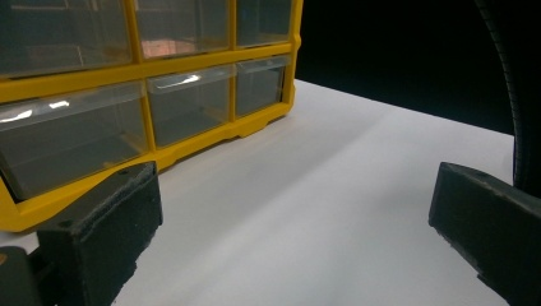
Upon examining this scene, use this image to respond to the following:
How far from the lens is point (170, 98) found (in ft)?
0.967

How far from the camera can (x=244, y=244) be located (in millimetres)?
236

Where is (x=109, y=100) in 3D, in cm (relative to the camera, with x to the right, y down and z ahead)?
(-13.7, -4.5, 23.4)

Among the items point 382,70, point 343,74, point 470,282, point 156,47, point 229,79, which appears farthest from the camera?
point 343,74

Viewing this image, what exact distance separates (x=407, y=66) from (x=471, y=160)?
0.232m

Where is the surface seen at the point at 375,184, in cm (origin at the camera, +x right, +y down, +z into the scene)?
(12.4, 3.6, 32.5)

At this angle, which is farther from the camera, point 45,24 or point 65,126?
point 65,126

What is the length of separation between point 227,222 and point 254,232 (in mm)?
27

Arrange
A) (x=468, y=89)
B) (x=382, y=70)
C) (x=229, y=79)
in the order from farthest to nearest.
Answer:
(x=382, y=70), (x=468, y=89), (x=229, y=79)

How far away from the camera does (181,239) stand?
0.235 m

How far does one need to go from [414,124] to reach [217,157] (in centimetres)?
35.2

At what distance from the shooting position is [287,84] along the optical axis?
44.8cm

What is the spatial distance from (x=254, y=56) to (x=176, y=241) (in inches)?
9.69

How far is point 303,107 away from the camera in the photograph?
510 mm

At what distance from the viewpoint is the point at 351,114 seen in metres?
0.504

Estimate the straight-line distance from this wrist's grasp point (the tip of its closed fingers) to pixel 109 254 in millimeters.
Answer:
70

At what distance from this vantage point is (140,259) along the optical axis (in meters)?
0.214

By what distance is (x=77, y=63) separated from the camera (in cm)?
21.7

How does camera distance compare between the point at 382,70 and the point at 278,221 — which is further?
the point at 382,70

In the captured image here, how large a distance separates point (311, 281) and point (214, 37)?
10.56 inches

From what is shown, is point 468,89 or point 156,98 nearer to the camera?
point 156,98

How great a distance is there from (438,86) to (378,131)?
0.607 ft

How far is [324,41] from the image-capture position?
0.616 m

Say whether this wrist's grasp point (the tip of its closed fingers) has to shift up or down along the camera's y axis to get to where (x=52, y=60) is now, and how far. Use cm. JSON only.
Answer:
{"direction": "up", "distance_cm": 7.6}

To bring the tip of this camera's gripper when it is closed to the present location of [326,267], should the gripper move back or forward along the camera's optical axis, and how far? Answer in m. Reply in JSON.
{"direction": "forward", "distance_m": 0.108}

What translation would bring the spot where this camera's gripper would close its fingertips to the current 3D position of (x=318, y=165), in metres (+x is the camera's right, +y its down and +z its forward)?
(0.051, 0.007, 0.236)

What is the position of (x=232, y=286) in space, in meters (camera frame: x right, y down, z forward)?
(-0.027, 0.097, 0.201)
